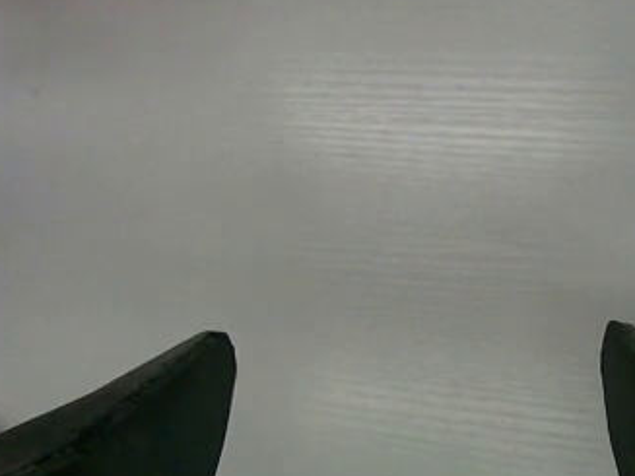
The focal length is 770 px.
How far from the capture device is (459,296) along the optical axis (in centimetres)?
30.1

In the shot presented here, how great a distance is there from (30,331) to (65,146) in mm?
96

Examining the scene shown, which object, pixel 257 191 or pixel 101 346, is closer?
pixel 257 191

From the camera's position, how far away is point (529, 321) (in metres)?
0.288

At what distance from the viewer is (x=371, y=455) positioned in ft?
1.069

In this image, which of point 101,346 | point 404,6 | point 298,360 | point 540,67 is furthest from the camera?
point 101,346

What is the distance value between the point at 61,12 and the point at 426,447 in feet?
0.862

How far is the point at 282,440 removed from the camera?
1.137ft

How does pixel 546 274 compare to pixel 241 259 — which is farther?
pixel 241 259

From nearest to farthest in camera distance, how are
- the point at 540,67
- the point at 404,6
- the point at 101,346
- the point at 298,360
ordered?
the point at 540,67
the point at 404,6
the point at 298,360
the point at 101,346

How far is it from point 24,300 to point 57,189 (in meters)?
0.061

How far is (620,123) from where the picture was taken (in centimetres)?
26.6

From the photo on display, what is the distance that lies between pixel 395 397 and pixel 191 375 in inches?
7.95

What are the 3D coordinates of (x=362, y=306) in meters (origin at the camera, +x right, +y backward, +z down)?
(0.019, -0.322, 0.028)

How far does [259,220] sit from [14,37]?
0.161 metres

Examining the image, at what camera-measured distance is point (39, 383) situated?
1.351 ft

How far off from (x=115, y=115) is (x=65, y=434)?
295 millimetres

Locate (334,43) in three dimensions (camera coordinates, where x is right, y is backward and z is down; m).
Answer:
(0.008, -0.318, -0.079)

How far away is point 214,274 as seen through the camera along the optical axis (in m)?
0.356

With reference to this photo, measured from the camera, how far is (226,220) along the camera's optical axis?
35.0 cm

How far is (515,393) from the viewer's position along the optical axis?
0.293 m

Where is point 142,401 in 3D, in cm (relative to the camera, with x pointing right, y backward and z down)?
(-2.3, -11.0, 2.2)

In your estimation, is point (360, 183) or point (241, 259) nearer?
point (360, 183)
